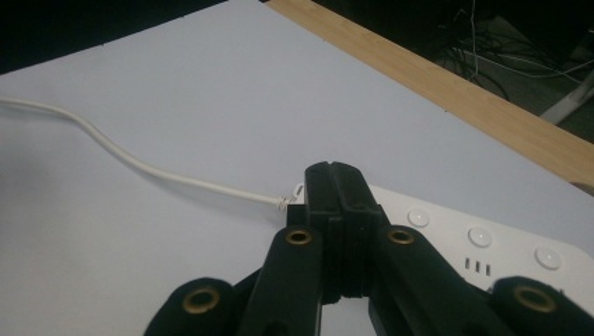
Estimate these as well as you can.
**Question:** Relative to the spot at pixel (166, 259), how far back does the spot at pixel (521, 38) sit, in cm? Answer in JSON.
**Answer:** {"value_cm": 148.4}

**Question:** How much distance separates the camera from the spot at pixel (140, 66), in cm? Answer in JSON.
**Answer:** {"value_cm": 39.6}

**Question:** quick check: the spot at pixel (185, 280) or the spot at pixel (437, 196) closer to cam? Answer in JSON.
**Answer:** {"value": "spot at pixel (185, 280)"}

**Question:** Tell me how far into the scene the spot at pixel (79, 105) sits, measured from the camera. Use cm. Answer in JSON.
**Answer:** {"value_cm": 34.8}

